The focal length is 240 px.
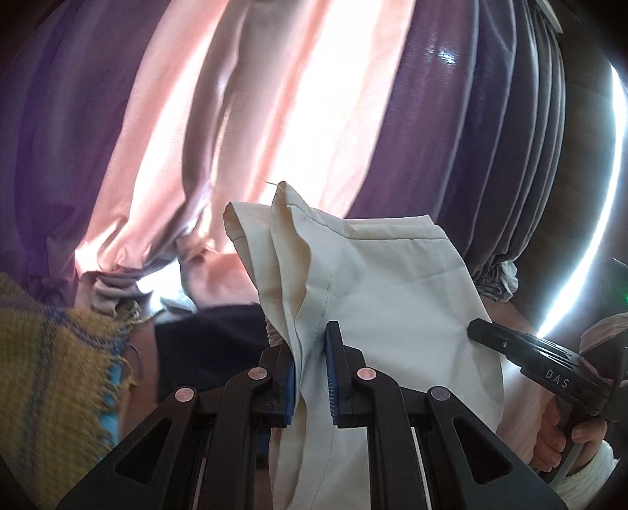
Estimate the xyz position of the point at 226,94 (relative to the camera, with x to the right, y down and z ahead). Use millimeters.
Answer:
(-92, -182, 200)

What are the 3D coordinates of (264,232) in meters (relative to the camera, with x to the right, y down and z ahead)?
(-0.027, -0.018, 0.137)

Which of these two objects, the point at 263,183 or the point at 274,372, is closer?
the point at 274,372

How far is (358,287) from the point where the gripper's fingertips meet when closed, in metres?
0.048

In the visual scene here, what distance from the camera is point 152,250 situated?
12.54 inches

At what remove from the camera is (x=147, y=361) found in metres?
0.288

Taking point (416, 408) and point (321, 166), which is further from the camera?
point (321, 166)

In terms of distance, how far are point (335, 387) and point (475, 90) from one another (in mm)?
617

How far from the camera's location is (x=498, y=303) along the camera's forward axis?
26.65 inches

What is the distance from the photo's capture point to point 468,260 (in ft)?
2.154

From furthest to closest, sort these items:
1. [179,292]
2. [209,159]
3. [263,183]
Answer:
[179,292] → [263,183] → [209,159]

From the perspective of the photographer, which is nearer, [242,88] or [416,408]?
[416,408]

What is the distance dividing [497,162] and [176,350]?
2.344 feet

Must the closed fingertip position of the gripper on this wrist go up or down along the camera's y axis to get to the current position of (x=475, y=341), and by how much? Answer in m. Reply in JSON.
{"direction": "down", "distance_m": 0.033}

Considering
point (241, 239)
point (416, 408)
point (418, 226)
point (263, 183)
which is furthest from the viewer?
point (263, 183)

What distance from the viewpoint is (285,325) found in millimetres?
107

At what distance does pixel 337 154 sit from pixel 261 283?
0.299 m

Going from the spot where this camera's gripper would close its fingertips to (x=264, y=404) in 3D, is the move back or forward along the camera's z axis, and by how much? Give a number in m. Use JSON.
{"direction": "back", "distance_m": 0.064}

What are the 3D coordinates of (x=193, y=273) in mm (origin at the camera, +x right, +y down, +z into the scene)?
(-205, 15, 381)

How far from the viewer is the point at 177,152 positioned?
268 millimetres

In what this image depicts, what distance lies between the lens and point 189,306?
388 mm

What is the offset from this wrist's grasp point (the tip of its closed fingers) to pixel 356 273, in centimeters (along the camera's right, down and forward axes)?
(3.1, -2.9, 3.3)

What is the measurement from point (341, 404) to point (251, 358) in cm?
16.8

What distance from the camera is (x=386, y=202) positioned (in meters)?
0.470

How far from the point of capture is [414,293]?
174 mm

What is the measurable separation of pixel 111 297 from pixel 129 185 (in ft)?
0.701

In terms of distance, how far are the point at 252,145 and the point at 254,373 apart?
0.257 m
